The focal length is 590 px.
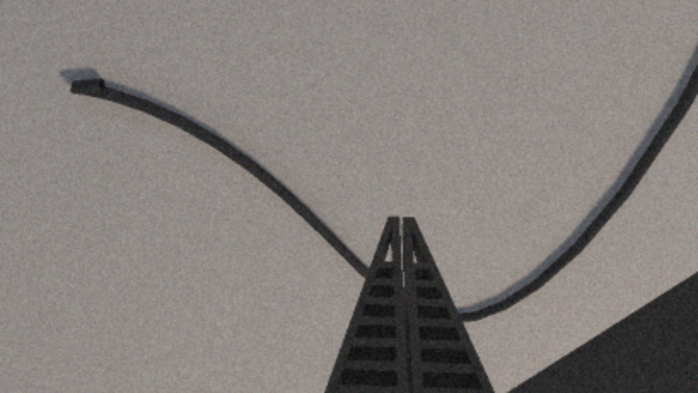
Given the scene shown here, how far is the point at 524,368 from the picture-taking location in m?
0.315

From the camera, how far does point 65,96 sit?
0.210m

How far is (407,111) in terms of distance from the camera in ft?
0.695

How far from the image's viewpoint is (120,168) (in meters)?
0.231

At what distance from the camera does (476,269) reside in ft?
0.872

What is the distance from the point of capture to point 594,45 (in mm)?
194

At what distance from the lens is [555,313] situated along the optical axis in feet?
0.936

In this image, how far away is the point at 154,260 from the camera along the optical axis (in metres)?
0.265

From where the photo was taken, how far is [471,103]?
209mm
